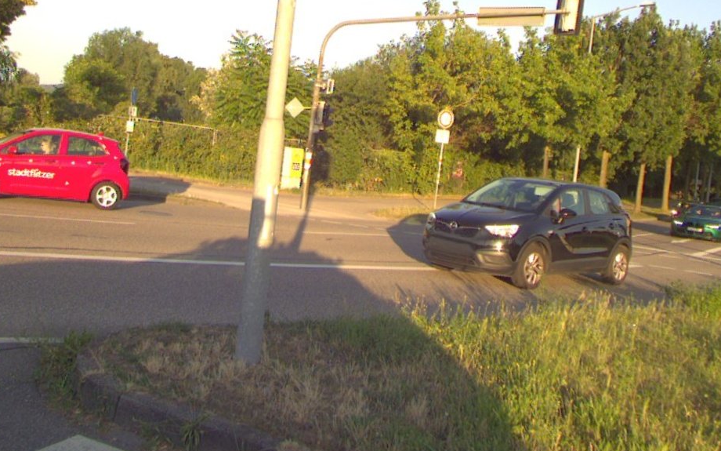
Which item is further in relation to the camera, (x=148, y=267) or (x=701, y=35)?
(x=701, y=35)

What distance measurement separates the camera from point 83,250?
977 centimetres

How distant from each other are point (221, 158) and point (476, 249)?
66.3 feet

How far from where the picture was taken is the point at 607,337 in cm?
696

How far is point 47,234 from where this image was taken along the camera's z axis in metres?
10.9

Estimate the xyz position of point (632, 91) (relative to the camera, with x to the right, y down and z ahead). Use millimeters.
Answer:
(13812, -6619, 40242)

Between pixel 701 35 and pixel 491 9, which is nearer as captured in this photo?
pixel 491 9

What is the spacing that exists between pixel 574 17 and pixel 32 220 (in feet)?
43.5

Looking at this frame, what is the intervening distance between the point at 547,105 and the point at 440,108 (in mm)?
4502

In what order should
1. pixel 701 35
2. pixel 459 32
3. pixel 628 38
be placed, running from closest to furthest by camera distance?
pixel 459 32 < pixel 628 38 < pixel 701 35

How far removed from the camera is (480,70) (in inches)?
1333

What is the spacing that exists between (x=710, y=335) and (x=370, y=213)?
55.6 ft

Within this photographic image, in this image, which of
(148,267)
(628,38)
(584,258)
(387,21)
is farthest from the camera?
(628,38)

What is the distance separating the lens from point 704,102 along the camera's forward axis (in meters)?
61.8

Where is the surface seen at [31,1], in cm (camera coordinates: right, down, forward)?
(-960, -626, 2141)

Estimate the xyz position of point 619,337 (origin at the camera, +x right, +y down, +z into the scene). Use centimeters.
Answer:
(224, 92, 706)

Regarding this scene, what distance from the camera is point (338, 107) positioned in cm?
3214

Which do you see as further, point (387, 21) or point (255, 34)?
point (255, 34)

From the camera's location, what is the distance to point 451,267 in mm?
12618

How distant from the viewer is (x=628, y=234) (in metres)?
13.3

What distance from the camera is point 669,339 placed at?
7.32 meters

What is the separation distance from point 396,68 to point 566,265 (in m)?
22.1

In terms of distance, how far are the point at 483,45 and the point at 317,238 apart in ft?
66.3
